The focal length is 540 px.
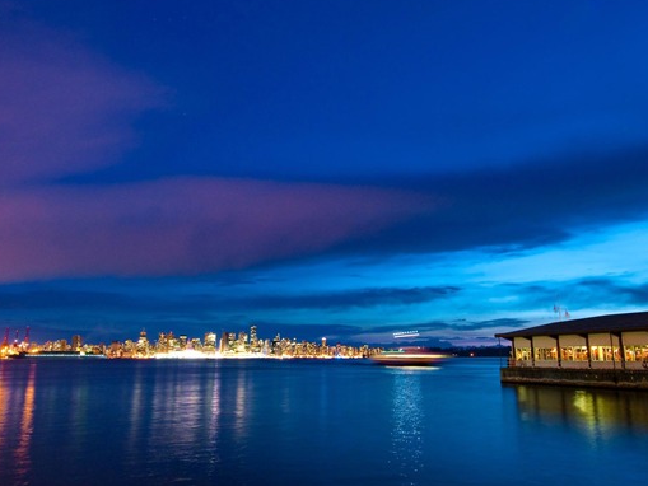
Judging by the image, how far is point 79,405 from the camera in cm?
6131

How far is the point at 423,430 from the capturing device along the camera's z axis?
132 feet

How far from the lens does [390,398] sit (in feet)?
226

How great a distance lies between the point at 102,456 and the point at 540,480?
2341 centimetres

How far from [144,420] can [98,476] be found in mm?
21735

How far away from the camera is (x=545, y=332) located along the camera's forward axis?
238ft

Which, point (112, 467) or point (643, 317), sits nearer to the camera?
point (112, 467)

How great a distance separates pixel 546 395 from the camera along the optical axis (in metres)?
60.8

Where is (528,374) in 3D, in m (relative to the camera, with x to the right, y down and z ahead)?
(28.90, 18.57, 75.18)

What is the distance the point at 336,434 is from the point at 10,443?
70.4 feet

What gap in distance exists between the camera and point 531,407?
50823 mm

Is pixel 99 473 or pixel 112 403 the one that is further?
pixel 112 403

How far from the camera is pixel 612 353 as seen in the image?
6442 centimetres

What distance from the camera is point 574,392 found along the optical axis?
205 feet

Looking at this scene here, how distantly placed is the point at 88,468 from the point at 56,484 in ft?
10.3

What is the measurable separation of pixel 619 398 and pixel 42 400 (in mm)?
65931

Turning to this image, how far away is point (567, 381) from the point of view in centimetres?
6713

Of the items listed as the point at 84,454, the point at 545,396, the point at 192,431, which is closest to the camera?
the point at 84,454

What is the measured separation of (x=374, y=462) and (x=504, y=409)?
91.0 ft

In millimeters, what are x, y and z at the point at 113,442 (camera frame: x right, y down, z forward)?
(-13784, 13117, 35876)

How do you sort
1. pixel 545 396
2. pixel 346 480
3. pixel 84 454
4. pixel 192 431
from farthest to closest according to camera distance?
pixel 545 396, pixel 192 431, pixel 84 454, pixel 346 480

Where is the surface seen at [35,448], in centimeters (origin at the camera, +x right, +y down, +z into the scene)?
(-1765, 1259, 3350)

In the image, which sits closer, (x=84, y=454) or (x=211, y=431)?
(x=84, y=454)
